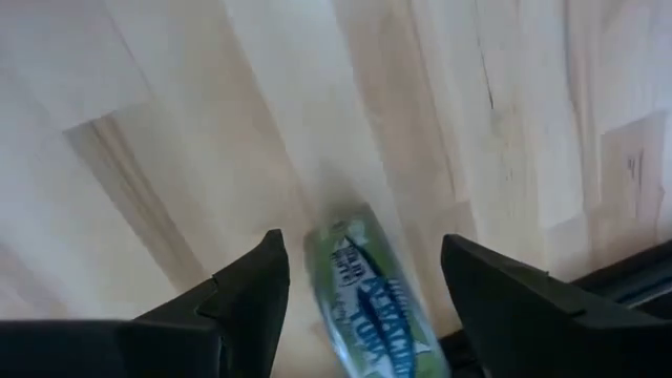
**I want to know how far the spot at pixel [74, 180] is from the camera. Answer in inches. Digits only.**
6.0

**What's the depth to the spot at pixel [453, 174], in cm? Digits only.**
19.2

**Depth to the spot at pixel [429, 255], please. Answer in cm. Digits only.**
21.1

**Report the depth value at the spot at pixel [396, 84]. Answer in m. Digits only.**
0.166

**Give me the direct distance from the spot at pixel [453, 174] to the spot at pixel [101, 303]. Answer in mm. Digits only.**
204

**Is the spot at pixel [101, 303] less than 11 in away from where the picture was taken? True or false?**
true

